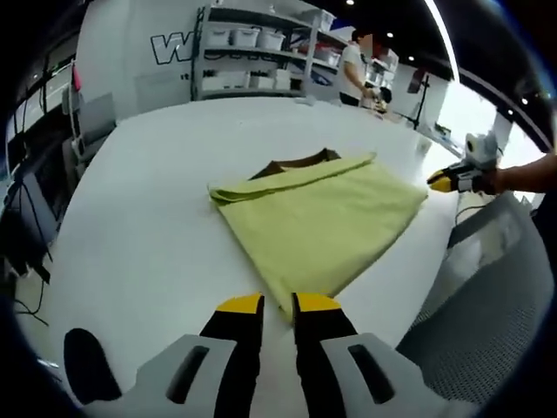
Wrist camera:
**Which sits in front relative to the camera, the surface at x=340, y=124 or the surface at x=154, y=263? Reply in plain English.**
Going with the surface at x=154, y=263.

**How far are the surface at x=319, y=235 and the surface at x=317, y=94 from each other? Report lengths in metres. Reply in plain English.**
Roughly 1.532 metres in a straight line.

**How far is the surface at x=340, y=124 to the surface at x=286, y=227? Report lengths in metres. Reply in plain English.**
Roughly 0.673 metres.

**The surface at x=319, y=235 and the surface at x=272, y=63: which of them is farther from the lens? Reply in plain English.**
I'd go with the surface at x=272, y=63.

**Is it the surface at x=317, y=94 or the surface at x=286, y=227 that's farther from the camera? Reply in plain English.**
I'd go with the surface at x=317, y=94.

